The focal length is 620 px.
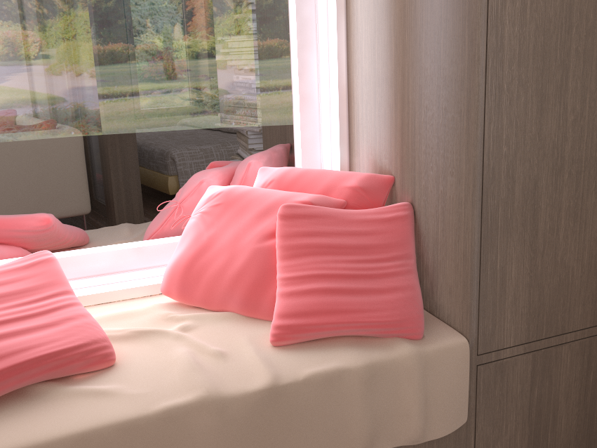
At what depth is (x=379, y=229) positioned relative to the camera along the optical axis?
147 centimetres

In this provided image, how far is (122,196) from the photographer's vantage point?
5.72 ft

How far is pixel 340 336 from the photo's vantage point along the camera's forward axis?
1.38 meters

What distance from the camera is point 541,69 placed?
128 cm

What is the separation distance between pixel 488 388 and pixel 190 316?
72 centimetres

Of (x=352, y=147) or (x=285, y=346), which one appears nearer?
(x=285, y=346)

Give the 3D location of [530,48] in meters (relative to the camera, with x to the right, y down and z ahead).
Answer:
(0.48, -0.36, 1.26)

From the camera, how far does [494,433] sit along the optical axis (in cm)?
147

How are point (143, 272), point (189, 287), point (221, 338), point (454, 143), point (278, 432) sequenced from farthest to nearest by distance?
point (143, 272), point (189, 287), point (221, 338), point (454, 143), point (278, 432)

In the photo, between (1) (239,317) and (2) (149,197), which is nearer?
(1) (239,317)

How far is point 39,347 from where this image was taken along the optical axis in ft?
4.02

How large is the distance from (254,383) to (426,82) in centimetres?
76

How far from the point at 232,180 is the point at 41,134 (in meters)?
0.53

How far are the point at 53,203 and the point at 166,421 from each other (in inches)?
31.4

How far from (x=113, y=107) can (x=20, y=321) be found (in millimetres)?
654

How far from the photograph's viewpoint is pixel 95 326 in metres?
1.34

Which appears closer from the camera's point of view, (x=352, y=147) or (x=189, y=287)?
(x=189, y=287)

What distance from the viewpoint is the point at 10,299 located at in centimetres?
133

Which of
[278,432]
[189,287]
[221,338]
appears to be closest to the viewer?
[278,432]

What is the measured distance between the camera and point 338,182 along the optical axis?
1621mm

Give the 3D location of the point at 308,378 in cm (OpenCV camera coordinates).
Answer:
(2, 31, 124)

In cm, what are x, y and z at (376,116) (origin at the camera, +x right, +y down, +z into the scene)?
(21, -28, 164)

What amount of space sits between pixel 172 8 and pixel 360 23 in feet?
1.67
